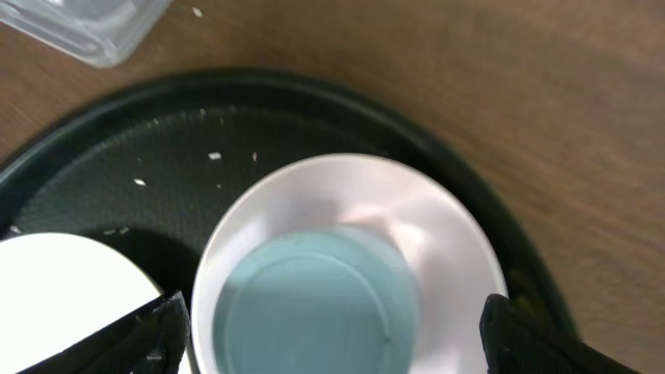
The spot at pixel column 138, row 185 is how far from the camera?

8.1 inches

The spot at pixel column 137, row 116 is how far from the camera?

8.4 inches

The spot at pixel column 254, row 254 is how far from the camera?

6.0 inches

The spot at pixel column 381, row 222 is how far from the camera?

6.0 inches

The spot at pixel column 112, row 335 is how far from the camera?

2.6 inches

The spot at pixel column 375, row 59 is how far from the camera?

8.2 inches

